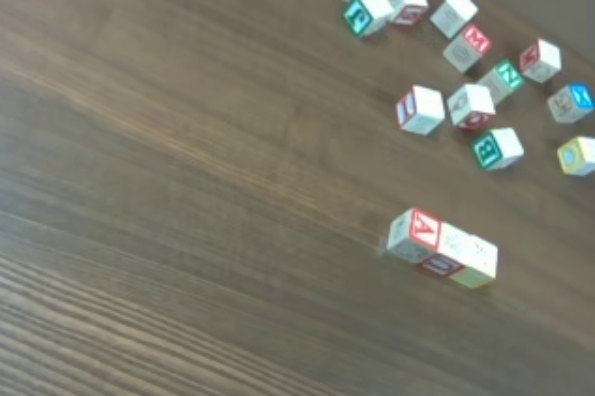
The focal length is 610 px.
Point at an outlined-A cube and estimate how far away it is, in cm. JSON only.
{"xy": [419, 107], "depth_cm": 54.0}
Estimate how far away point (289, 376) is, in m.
0.428
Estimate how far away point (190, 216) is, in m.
0.439
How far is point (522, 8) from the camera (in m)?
0.714
